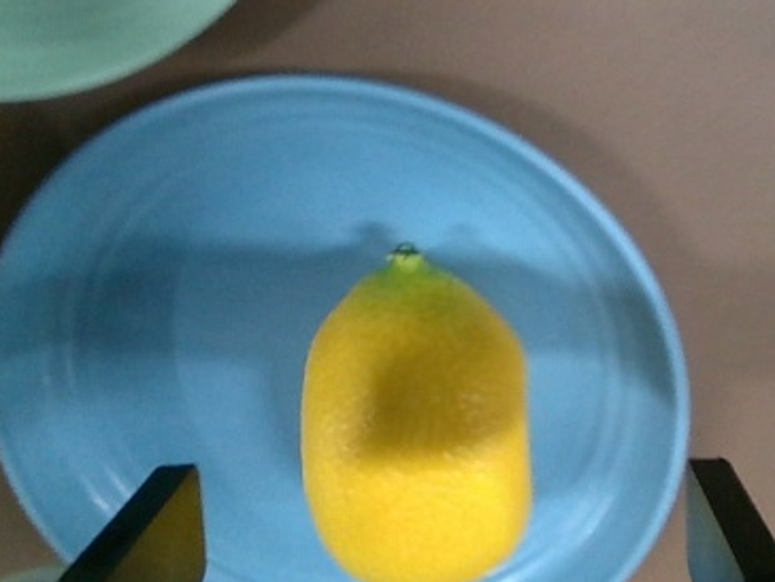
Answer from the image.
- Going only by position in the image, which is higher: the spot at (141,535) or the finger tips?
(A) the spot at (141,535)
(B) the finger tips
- (B) the finger tips
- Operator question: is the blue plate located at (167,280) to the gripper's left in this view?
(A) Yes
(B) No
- (A) Yes
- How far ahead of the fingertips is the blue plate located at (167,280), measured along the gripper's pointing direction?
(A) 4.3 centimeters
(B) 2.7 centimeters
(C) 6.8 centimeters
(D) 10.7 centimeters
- (C) 6.8 centimeters
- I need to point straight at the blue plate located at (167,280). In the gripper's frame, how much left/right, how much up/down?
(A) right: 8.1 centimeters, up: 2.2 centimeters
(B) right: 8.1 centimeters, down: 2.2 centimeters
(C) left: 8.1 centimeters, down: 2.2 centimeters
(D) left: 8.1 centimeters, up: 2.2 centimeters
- (D) left: 8.1 centimeters, up: 2.2 centimeters
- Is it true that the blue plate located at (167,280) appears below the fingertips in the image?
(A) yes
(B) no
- (B) no
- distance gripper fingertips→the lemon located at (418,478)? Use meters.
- 0.017 meters
